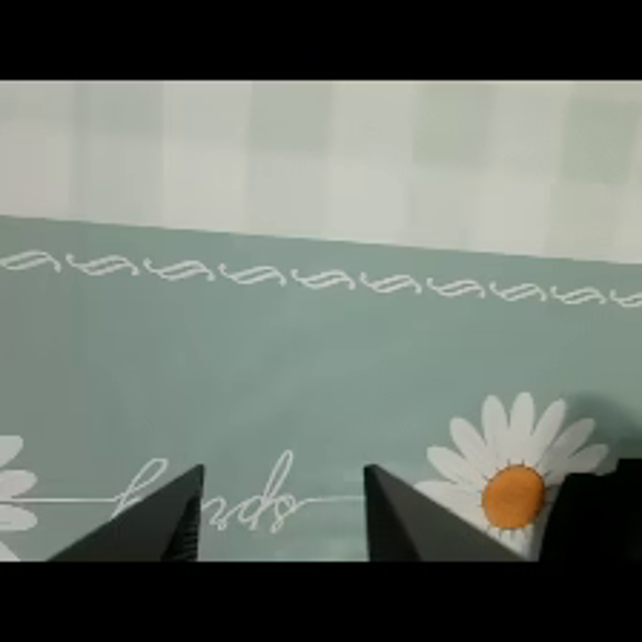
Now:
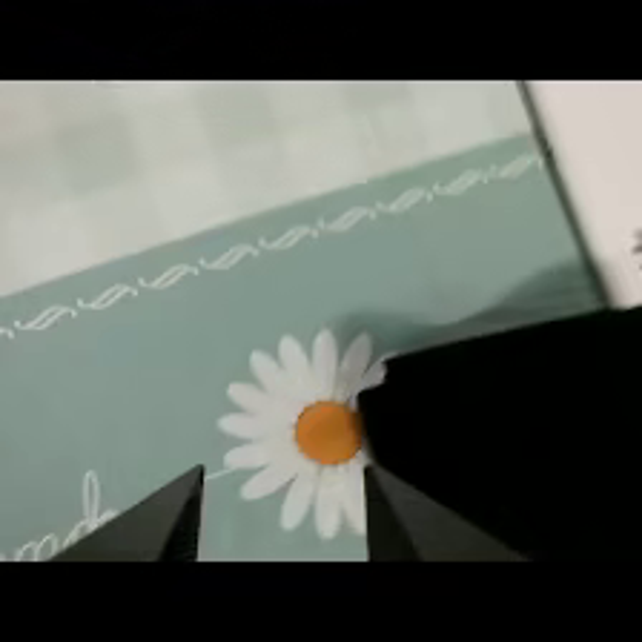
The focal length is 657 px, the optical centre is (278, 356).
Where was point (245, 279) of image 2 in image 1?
[479, 318]
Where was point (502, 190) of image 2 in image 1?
out of view
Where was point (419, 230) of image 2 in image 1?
out of view
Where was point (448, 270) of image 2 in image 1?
out of view
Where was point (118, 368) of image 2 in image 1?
[329, 359]
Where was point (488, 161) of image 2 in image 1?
out of view
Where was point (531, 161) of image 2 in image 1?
out of view
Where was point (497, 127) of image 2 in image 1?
out of view
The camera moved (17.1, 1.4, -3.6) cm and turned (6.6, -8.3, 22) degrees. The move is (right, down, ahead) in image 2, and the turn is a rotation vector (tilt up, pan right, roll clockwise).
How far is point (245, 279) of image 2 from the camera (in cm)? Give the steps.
Same point in image 1: (479, 318)
Lens distortion: small
Corrected for the turn = (479, 318) rotated by (-6.6, 8.3, -22) degrees = (568, 297)
Disparity in x = 568 - 245 = 323 px
Pixels from centre = 568 - 278 = 290 px
Depth = (focal length * move right - pixels from centre * move ahead) / disparity = (657 * 17.1 - 290 * (-3.6)) / 323 = (11234.7 - (-1044)) / 323 = 12278.7 / 323 = 38.0 cm
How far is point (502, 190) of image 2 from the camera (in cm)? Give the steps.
Same point in image 1: out of view, so can't triangulate
Depth ≈ 39.3 cm
